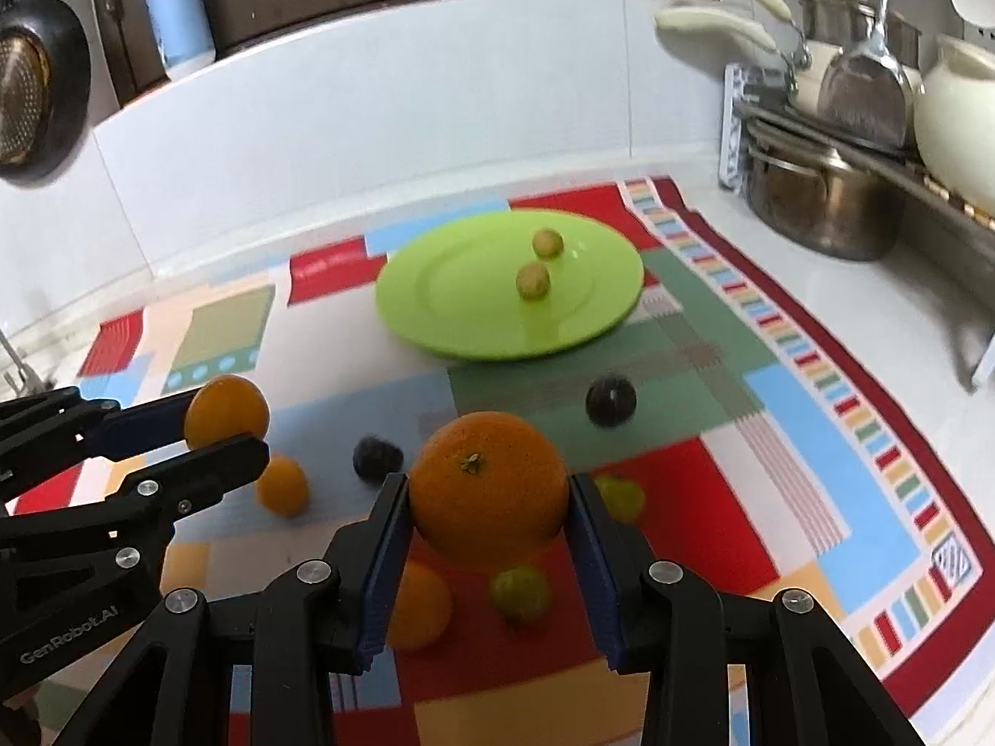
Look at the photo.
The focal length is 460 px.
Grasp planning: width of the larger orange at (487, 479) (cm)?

3.8 centimetres

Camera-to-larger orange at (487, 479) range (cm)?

10.1 centimetres

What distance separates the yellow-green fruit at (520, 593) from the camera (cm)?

17.4 centimetres

